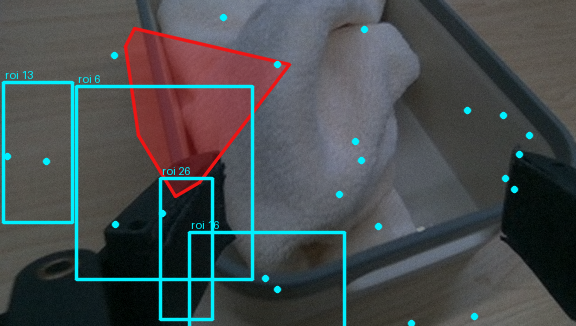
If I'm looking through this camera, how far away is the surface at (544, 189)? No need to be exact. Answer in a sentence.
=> The distance between the lens and the surface at (544, 189) is 78 mm.
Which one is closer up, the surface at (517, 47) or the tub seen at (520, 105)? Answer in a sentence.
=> Between the surface at (517, 47) and the tub seen at (520, 105), the one more in the foreground is the tub seen at (520, 105).
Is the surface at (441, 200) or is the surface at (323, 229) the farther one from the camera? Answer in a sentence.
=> Of the surface at (441, 200) and the surface at (323, 229), the one farther from the camera is the surface at (441, 200).
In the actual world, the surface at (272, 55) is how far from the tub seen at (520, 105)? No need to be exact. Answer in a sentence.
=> The segment joining the surface at (272, 55) and the tub seen at (520, 105) has a length of 145 mm.
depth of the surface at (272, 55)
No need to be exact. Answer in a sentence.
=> In camera coordinates, the surface at (272, 55) has a depth of 188 mm.
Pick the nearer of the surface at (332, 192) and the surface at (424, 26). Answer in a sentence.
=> In this photo, of the surface at (332, 192) and the surface at (424, 26), the one closer to the camera is the surface at (332, 192).
